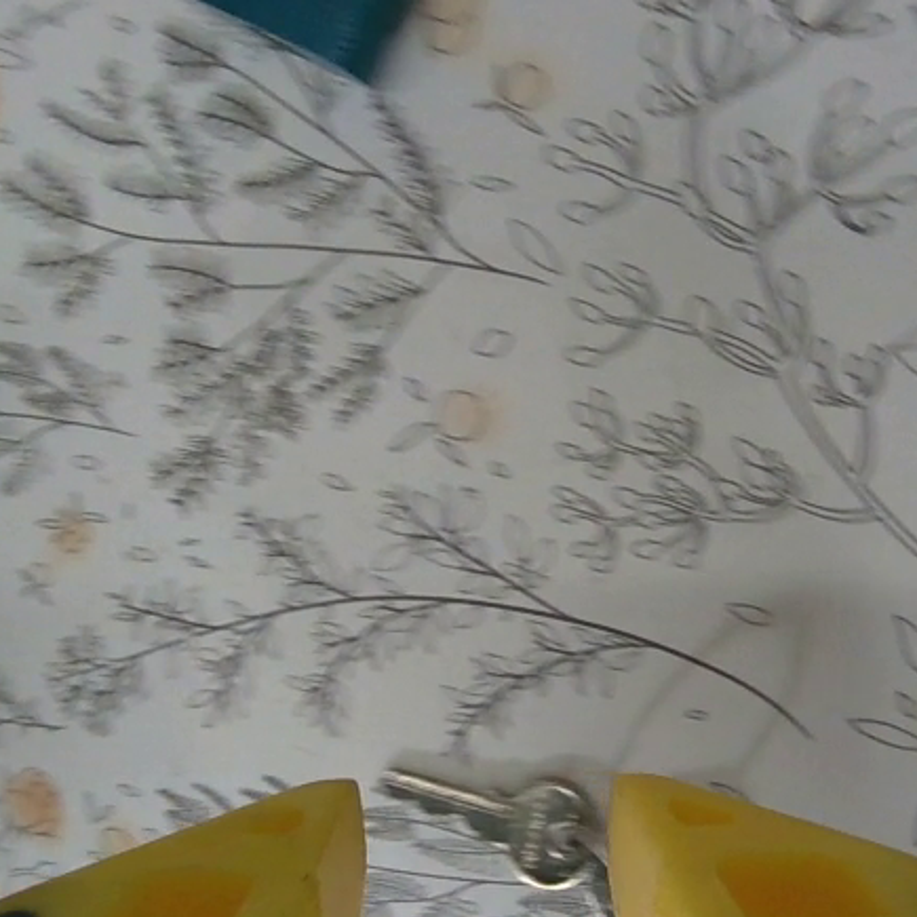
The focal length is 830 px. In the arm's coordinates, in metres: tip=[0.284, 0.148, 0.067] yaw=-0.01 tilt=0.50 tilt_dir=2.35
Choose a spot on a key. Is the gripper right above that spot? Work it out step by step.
Key: pixel (538, 821)
Going straight down, the gripper lands at: (595, 681)
Offset right in the image ≈ -0.012 m
Offset up in the image ≈ -0.027 m
Image right, in the arm's axes = (cos(yaw), sin(yaw)) = (cos(-0.01), sin(-0.01)) = (1.000, -0.010)
Image up, in the arm's axes = (-sin(yaw), cos(yaw)) = (0.010, 1.000)
Move = offset right × image right + offset up × image up = -0.012 × (1.000, -0.010) + (-0.027) × (0.010, 1.000) = (-0.012, -0.027) m
Target = tip + move = (0.284, 0.148) + (-0.012, -0.027) = (0.272, 0.121) m
Length of the move = √((-0.012)² + (-0.027)²) = 0.030 m
Lined up (within 0.02 m)? 0.030 ≥ 0.02, so no
